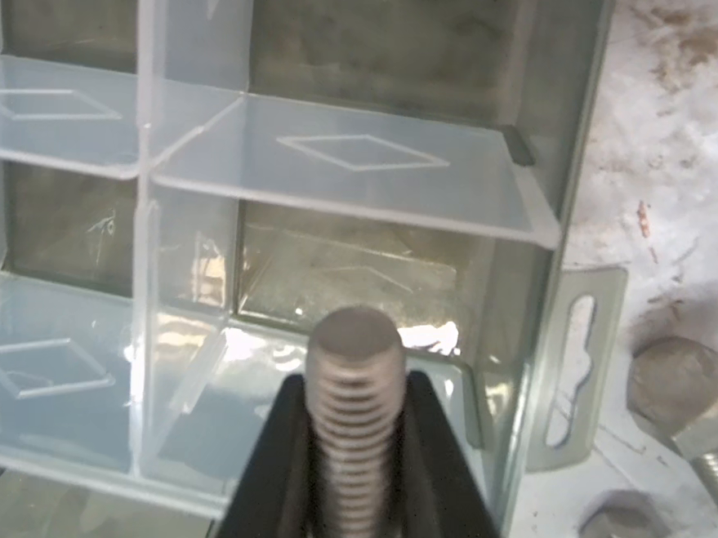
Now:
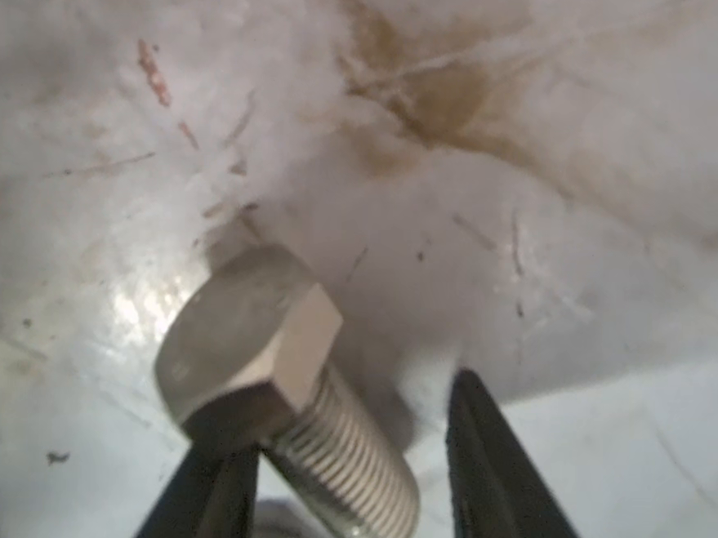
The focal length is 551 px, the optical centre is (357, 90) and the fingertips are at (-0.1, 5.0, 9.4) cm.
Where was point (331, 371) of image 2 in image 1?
out of view
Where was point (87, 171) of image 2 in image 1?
[588, 265]
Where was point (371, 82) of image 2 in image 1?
out of view
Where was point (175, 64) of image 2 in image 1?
[657, 216]
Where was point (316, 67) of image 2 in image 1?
out of view
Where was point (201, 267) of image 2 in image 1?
[639, 331]
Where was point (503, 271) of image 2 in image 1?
out of view
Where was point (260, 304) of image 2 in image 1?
[694, 372]
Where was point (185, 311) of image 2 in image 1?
[638, 367]
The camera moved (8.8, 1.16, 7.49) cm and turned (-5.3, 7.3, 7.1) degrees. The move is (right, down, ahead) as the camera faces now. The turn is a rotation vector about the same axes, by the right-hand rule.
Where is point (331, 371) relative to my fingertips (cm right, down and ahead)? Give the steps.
In image 1: out of view, so can't triangulate
Depth ≈ 8.3 cm
Right of the camera ≈ -0.4 cm
Down from the camera ≈ 3.9 cm
Offset = (right, down, depth) - fingertips = (-0.4, 3.9, 8.3) - (-0.1, 5.0, 9.4) = (-0.3, -1.1, -1.1) cm
Between the fingers? maybe
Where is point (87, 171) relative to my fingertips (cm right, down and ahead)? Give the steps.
In image 1: (588, 265)
Lens distortion: small
Corrected for the turn = (588, 265) rotated by (5.3, -7.3, -7.1) degrees = (521, 180)
Parallax in x = 521 - 87 = 434 px
Pixels from centre = 521 - 357 = 164 px
Depth = (focal length · move right - pixels from centre · move ahead) / parallax = (551 · 8.8 - 164 · 7.49) / 434 = (4848.8 - 1228.36) / 434 = 3620.44 / 434 = 8.3 cm
Right of the camera = (x - centre x) · depth / focal length = (87 - 357) · 8.3 / 551 = -4.1 cm
Down from the camera = (y - centre y) · depth / focal length = (171 - 90) · 8.3 / 551 = 1.2 cm
Offset = (right, down, depth) - fingertips = (-4.1, 1.2, 8.3) - (-0.1, 5.0, 9.4) = (-4.0, -3.8, -1.1) cm
Between the fingers? no
